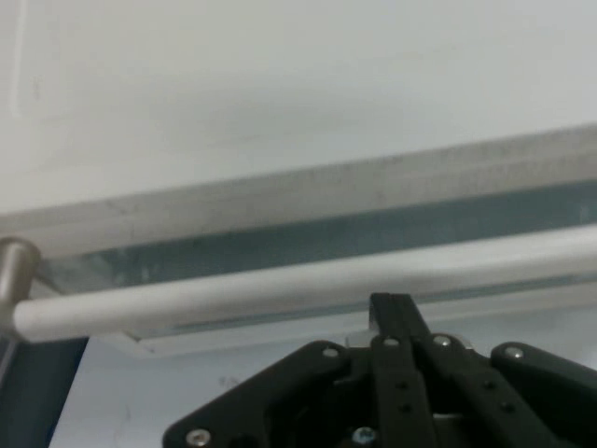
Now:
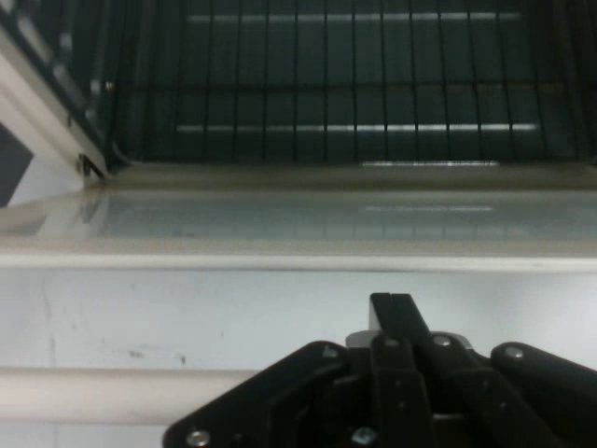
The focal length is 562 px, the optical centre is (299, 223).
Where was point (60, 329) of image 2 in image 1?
out of view
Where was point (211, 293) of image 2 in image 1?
hidden
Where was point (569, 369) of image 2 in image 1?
on the gripper
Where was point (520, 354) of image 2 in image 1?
on the gripper
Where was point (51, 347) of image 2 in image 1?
out of view
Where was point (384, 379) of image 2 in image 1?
on the gripper
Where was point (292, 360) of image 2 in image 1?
on the gripper
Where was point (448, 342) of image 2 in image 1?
on the gripper
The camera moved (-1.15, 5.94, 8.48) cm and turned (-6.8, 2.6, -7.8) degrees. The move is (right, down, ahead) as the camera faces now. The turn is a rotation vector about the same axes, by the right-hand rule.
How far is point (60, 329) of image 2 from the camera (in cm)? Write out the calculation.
In image 1: out of view, so can't triangulate
Depth by eye ≈ 42.9 cm
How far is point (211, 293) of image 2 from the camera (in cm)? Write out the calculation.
In image 1: hidden, so can't triangulate
Depth by eye ≈ 43.4 cm
